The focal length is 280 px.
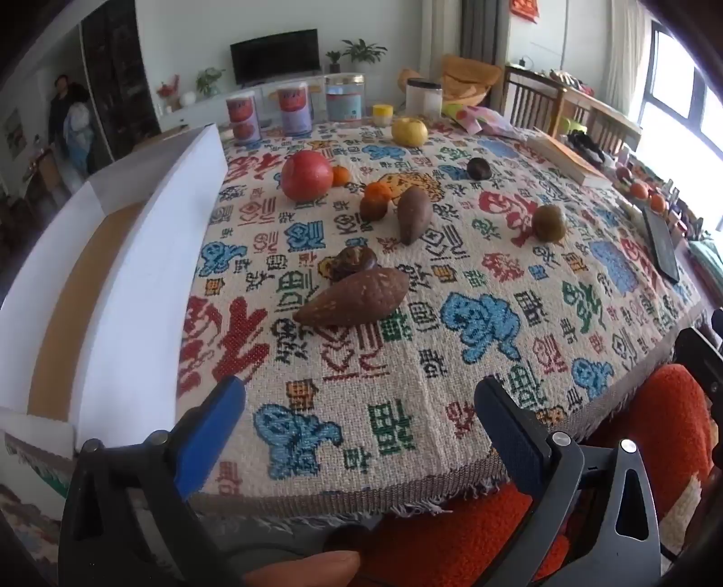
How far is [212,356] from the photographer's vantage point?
0.206m

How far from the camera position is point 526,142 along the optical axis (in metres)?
0.525

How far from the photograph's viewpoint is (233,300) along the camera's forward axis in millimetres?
241

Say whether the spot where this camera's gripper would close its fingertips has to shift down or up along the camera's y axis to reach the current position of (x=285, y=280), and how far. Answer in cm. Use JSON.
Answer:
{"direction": "up", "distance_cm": 5.2}

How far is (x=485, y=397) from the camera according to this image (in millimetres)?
98

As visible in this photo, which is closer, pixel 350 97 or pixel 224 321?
pixel 224 321

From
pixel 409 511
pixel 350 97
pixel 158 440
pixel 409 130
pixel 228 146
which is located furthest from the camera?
pixel 228 146

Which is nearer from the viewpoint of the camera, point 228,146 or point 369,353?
point 369,353

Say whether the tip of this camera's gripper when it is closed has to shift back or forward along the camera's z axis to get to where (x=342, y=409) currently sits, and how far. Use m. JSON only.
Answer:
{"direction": "forward", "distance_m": 0.050}

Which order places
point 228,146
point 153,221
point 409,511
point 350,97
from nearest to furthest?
point 409,511 < point 153,221 < point 350,97 < point 228,146

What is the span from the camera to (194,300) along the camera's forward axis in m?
0.242

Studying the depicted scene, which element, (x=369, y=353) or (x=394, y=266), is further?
(x=394, y=266)

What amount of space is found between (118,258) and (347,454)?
211 millimetres

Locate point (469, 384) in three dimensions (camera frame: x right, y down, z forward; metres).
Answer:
(0.081, 0.063, 0.186)

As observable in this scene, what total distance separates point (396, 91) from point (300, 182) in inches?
110.71

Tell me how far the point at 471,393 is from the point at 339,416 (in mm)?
95

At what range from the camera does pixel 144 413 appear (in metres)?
0.134

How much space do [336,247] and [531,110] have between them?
2.300 meters

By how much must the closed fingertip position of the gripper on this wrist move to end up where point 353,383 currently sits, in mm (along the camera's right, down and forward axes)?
(-3, 26, 62)

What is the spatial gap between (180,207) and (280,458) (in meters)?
0.253

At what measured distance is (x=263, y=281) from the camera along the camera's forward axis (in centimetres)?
25.4

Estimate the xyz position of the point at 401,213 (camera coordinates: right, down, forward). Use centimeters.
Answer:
(4.5, -8.8, 27.6)

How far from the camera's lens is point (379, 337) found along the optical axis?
0.705 feet

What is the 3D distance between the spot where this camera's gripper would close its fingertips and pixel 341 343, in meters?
0.083

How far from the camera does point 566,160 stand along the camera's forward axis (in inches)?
16.46

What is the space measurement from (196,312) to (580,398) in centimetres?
35.4

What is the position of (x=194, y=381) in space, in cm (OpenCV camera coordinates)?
(-13.2, 6.7, 19.1)
